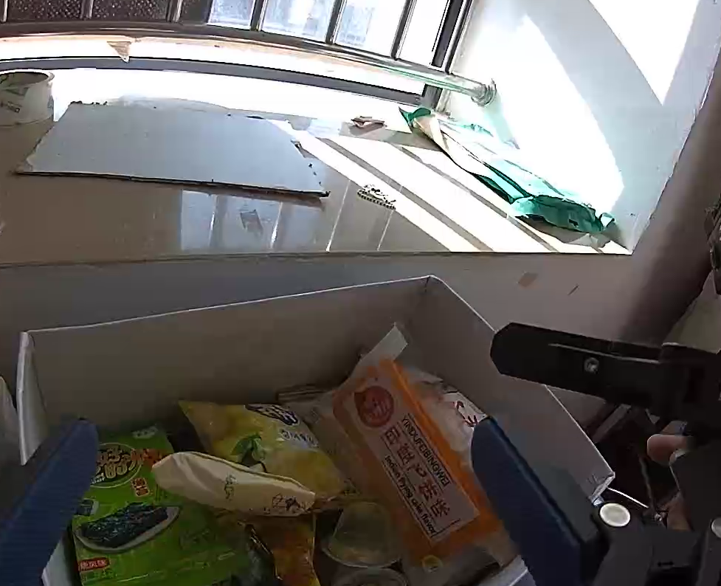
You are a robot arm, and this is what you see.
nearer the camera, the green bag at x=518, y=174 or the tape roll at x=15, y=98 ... tape roll
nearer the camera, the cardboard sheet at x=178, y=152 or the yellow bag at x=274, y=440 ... yellow bag
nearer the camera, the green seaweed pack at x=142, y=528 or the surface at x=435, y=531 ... green seaweed pack at x=142, y=528
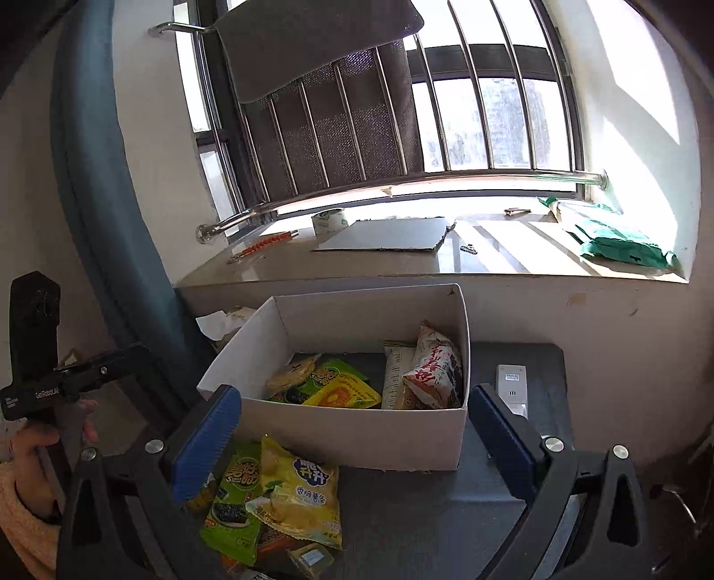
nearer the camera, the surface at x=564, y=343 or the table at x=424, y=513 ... table at x=424, y=513
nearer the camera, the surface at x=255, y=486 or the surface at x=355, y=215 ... surface at x=255, y=486
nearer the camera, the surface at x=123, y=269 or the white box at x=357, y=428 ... white box at x=357, y=428
